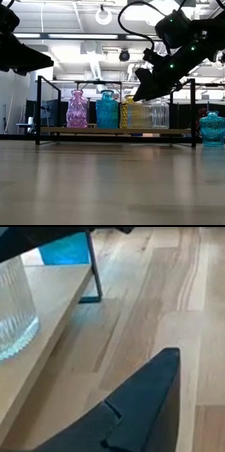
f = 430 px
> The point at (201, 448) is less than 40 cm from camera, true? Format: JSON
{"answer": true}
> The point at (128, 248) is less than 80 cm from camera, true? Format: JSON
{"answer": true}
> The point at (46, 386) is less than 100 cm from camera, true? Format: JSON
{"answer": true}
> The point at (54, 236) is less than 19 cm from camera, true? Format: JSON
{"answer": false}
